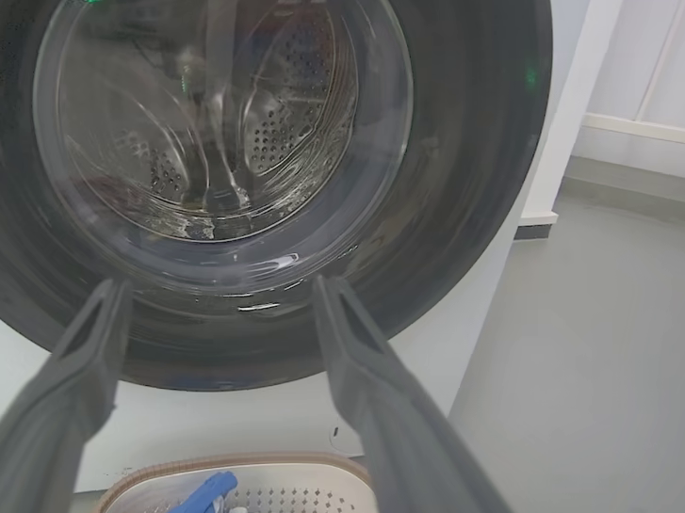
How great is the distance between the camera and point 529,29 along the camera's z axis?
35.5cm

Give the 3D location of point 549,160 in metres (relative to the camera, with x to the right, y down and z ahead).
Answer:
(0.507, -0.241, 1.281)

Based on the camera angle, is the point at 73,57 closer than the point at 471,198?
Yes

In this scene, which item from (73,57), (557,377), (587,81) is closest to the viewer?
(73,57)

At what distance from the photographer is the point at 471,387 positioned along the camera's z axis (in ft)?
2.791

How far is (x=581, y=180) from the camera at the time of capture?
1.722 meters

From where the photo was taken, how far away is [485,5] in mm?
345

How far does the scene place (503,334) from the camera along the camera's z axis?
999 millimetres

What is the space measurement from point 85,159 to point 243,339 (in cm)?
21.6

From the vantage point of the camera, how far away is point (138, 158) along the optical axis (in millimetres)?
384

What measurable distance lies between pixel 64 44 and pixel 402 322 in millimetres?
373

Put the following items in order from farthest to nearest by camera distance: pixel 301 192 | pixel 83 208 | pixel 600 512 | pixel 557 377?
1. pixel 557 377
2. pixel 600 512
3. pixel 301 192
4. pixel 83 208

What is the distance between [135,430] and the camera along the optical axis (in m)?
0.491

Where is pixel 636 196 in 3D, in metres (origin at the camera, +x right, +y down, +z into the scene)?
(0.924, -0.193, 1.675)

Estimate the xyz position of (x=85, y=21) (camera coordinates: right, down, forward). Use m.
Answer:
(-0.185, -0.173, 0.304)

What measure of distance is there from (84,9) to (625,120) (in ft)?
6.240

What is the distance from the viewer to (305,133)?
1.404ft

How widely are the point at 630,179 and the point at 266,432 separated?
1676 mm

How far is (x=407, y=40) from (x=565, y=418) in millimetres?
699

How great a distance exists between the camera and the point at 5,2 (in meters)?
0.258

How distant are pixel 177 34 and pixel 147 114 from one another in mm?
70

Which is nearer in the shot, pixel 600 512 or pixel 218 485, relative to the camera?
pixel 218 485
